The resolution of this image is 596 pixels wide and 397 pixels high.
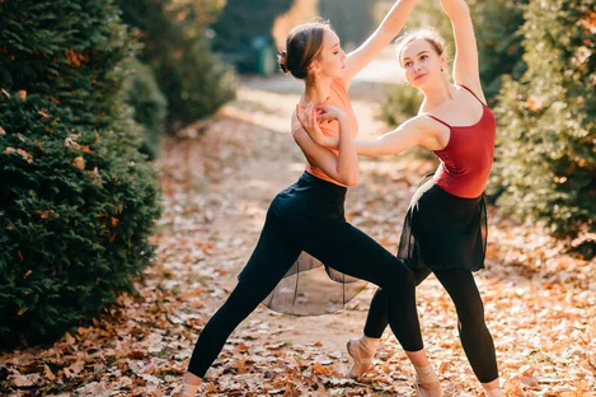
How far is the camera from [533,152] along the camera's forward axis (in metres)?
6.52

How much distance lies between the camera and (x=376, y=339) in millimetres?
3809

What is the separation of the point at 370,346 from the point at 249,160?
8605 millimetres

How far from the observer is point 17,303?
13.0ft

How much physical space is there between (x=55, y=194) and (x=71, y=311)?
2.61ft

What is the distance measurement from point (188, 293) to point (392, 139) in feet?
9.97

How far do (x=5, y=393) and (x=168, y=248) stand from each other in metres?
3.12

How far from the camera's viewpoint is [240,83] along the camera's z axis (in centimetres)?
2557

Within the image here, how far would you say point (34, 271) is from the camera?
162 inches

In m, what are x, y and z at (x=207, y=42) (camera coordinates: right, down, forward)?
(-2.06, -3.55, 14.58)

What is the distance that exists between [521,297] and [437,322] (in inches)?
35.5

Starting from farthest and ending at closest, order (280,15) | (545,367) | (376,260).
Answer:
1. (280,15)
2. (545,367)
3. (376,260)

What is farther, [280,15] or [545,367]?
[280,15]

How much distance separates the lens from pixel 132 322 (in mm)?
4895

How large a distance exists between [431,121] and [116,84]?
350cm

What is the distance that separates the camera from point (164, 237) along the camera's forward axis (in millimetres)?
7275

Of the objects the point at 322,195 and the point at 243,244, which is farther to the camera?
the point at 243,244

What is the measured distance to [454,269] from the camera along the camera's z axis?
10.7 feet

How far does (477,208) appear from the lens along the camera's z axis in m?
3.42

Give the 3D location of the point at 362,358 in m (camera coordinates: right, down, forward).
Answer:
(0.39, 0.96, 3.90)

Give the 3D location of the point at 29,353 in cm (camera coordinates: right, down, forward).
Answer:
(-178, 103, 428)

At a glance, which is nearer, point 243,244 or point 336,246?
point 336,246

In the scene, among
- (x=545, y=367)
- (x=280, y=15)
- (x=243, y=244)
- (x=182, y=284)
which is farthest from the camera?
(x=280, y=15)
